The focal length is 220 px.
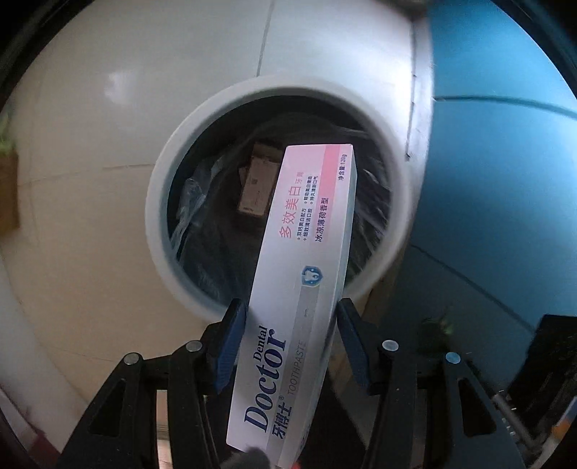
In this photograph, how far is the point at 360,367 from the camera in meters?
0.07

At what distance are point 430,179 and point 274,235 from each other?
449 mm

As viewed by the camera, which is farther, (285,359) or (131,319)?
(131,319)

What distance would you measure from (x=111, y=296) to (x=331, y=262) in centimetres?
56.6

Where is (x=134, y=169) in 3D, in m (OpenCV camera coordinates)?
(-0.300, -0.148, 0.330)

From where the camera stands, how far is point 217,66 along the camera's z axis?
0.30 m

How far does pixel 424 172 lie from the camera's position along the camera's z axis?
1.395 feet

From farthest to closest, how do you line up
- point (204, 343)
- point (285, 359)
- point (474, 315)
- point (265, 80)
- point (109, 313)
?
point (109, 313)
point (474, 315)
point (265, 80)
point (285, 359)
point (204, 343)

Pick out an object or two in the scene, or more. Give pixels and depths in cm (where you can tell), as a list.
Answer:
- white bin [164,202]
- dark liner [202,260]
- toothpaste box [303,274]: 10.5 cm

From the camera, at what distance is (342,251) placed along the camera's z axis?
0.350 ft

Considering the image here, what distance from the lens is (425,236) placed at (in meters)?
0.43

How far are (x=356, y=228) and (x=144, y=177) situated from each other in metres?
0.39

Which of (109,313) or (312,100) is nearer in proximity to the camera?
(312,100)

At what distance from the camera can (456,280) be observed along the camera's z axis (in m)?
0.34

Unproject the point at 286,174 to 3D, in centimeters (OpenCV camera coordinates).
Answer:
(-0.2, -4.2, 12.6)

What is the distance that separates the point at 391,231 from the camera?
23.9 centimetres

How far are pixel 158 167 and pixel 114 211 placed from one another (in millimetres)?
331

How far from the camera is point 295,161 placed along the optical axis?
0.13 metres
